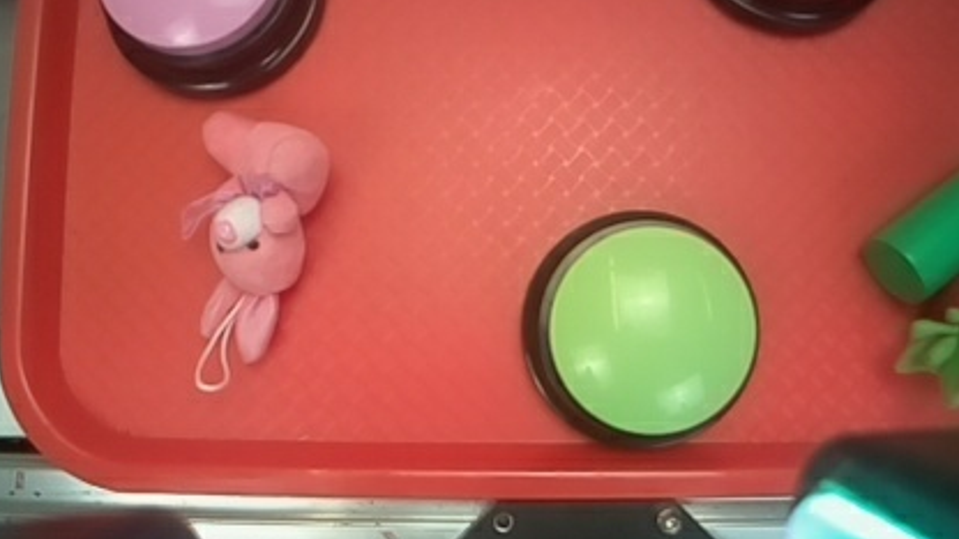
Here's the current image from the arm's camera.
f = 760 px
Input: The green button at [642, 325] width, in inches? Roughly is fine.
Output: about 3 in
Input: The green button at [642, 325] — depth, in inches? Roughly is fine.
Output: about 10 in
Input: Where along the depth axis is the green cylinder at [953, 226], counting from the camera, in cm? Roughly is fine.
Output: about 27 cm
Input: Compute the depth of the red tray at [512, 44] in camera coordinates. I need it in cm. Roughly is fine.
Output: about 30 cm
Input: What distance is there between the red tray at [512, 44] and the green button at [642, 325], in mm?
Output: about 123 mm
